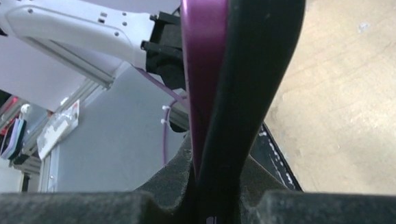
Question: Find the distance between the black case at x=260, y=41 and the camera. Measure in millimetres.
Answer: around 49 millimetres

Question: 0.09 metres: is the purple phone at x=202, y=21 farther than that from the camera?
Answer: no

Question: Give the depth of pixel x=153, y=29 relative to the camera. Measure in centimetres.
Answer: around 40 centimetres

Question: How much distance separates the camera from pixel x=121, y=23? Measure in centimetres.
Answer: around 40 centimetres

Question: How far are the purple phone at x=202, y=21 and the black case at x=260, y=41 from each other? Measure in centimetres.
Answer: around 1 centimetre

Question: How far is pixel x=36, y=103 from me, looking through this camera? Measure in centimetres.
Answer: around 95 centimetres

